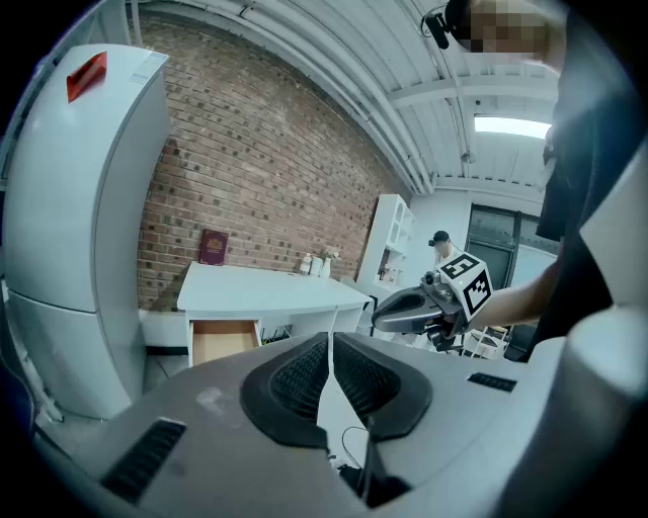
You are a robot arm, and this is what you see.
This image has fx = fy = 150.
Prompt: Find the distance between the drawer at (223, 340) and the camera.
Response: roughly 57.4 centimeters

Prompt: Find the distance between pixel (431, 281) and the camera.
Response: roughly 23.0 centimeters

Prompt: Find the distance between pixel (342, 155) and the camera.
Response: roughly 140.5 centimeters

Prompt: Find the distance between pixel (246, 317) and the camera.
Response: roughly 56.3 centimeters

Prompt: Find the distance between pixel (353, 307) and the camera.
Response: roughly 103.0 centimeters

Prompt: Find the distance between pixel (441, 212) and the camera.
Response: roughly 239.5 centimeters

